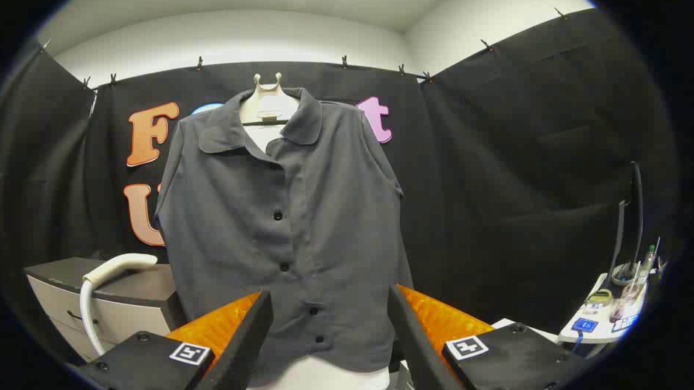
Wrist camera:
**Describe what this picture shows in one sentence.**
A dark grey collared garment hangs on a pale stand in front of black curtains with colourful letters, with two black and orange gripper jaws in the foreground and furniture at either side.

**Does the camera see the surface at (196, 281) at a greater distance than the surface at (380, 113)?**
no

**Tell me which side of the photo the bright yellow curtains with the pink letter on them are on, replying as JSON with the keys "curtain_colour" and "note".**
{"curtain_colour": "black", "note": "The curtains are black, not bright yellow; they stretch across the back and both sides, and the pink letter is just right of the hanging garment's collar."}

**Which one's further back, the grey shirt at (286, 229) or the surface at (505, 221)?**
the surface at (505, 221)

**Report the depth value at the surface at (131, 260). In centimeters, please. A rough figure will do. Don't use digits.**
forty-one centimetres

